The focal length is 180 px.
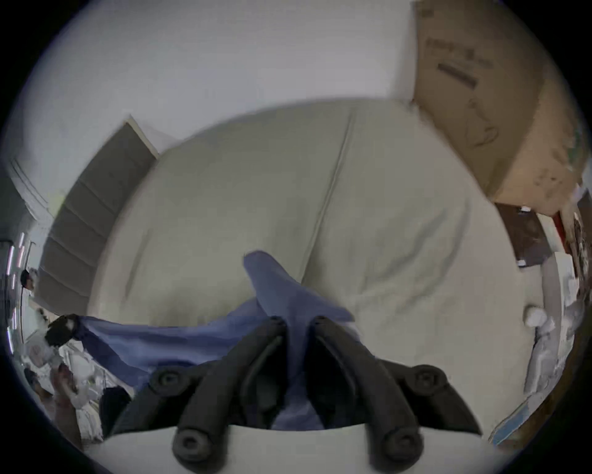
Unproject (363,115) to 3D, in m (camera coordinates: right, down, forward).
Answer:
(0.225, -0.409, 0.468)

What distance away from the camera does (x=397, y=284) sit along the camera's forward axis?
0.721 ft

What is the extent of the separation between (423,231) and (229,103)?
927mm

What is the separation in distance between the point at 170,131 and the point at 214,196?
85.2cm

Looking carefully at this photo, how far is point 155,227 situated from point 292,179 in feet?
1.452

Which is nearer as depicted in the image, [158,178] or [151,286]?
[151,286]

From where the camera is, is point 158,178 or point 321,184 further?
point 158,178

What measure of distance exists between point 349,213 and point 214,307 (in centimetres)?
28.5

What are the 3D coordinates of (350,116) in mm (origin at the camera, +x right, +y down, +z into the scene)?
(181, -397, 473)

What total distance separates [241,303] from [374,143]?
1.516ft

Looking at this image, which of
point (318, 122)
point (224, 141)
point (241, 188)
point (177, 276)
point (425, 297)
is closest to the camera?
point (425, 297)

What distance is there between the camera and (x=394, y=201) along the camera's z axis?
28.4cm

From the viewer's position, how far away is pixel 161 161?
763mm

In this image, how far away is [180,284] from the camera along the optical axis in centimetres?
30.4

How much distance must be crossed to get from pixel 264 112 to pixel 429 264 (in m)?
0.829

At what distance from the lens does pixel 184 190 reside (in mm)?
476

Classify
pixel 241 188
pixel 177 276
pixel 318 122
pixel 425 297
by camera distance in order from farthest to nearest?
pixel 318 122
pixel 241 188
pixel 177 276
pixel 425 297

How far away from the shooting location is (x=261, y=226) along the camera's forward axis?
0.323m

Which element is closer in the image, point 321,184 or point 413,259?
point 413,259

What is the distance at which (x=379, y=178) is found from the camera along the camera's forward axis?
317 mm

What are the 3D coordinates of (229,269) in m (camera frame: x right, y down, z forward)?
(-0.118, 0.058, 0.294)

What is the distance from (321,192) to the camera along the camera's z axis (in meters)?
0.329

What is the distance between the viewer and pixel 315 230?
0.292m
